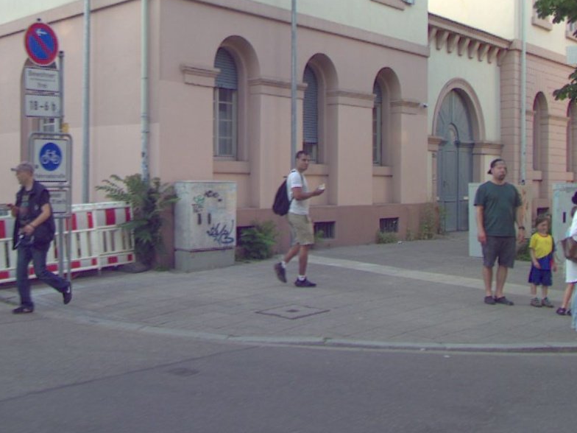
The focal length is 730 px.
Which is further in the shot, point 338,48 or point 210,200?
point 338,48

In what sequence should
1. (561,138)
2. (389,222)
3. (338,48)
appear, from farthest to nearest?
1. (561,138)
2. (389,222)
3. (338,48)

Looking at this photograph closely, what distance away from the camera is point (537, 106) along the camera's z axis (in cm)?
2450

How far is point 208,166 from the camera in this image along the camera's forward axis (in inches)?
498

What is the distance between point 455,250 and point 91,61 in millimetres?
8431

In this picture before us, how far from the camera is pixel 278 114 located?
14.2 m

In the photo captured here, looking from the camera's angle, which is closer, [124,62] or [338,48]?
[124,62]

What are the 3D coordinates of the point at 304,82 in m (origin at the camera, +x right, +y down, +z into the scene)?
(0.30, -2.55, 14.74)

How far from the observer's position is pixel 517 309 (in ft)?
31.0

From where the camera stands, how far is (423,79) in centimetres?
1874

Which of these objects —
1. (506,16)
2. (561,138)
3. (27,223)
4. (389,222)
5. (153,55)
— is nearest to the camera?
(27,223)

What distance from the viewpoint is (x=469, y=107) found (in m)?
22.4

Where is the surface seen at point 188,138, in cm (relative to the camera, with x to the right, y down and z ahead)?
(-168, -126, 1225)

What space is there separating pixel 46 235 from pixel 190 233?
11.9ft

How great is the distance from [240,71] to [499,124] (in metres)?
11.9

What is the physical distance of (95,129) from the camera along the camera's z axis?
12730 mm

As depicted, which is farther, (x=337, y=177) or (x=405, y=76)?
(x=405, y=76)

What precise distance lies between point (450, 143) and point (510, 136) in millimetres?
3069

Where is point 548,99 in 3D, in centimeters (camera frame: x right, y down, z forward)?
(823, -372, 2580)

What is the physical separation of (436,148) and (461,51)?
303 cm

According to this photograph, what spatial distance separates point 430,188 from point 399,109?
2630 millimetres

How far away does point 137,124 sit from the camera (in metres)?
12.0

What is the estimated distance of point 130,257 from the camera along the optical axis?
11.5m
